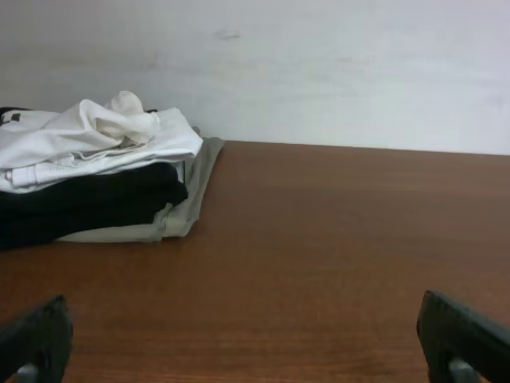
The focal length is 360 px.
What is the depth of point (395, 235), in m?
0.409
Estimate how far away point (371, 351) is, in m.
0.280
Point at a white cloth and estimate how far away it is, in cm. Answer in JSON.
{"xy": [49, 146], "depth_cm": 34.8}
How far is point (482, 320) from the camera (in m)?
0.074
